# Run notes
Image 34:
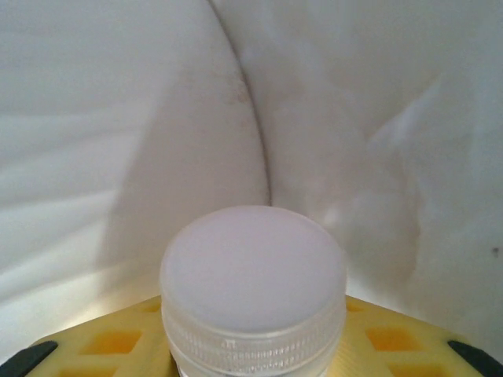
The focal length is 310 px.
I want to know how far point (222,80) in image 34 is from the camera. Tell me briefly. Its depth is about 104 millimetres.
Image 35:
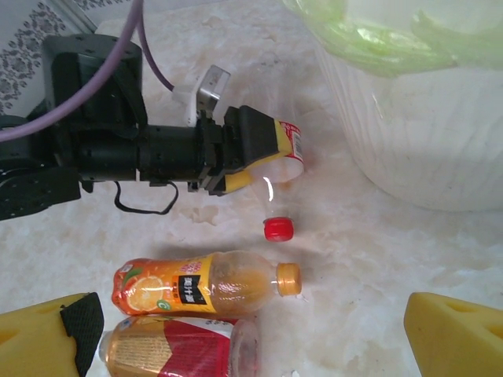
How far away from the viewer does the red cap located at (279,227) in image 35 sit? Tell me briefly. Roughly 308 millimetres.
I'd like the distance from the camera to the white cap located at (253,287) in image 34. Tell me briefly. I'd estimate 63 millimetres.
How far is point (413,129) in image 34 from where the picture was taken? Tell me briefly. The camera is 72 millimetres from point (413,129) in image 34.
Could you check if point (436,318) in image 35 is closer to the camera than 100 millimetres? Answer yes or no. yes
